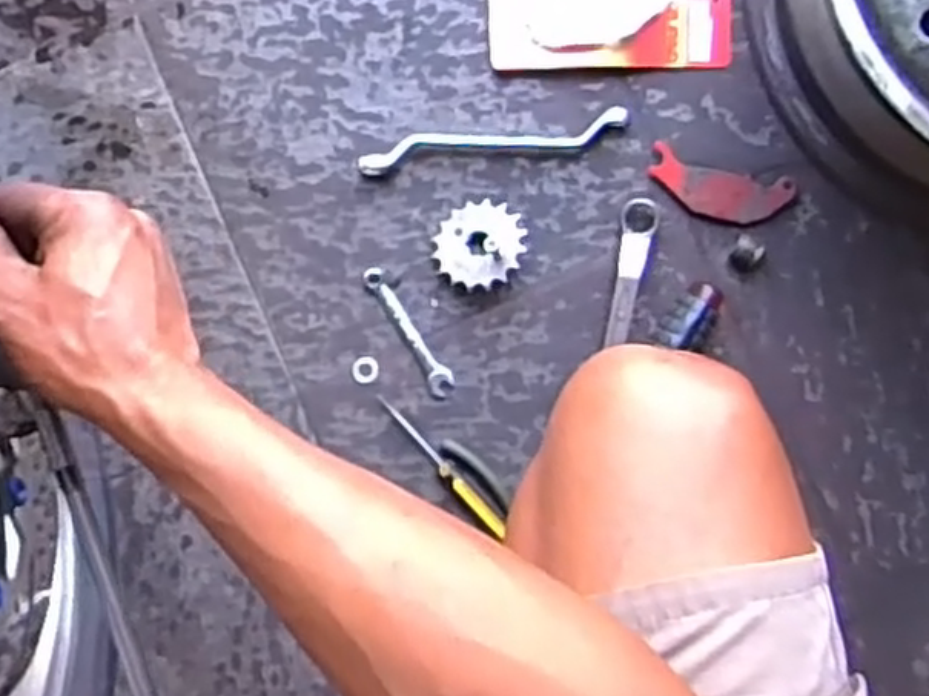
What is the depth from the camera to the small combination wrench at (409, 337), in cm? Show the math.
Opposite edges: (370, 267), (449, 396)
True span parallel to the image plane ≈ 10.6 cm
Apparent span = √((449 − 370)² + (396 − 267)²) = 151 px
Focal length ≈ 1040 px
Distance = focal length × true span / apparent span = 1040 × 10.6 / 151 = 73.0 cm
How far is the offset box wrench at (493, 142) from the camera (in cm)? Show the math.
Opposite edges: (357, 162), (627, 126)
True span parallel to the image plane ≈ 19.0 cm
Apparent span = √((627 − 357)² + (162 − 126)²) = 272 px
Distance = focal length × true span / apparent span = 1040 × 19.0 / 272 = 72.6 cm
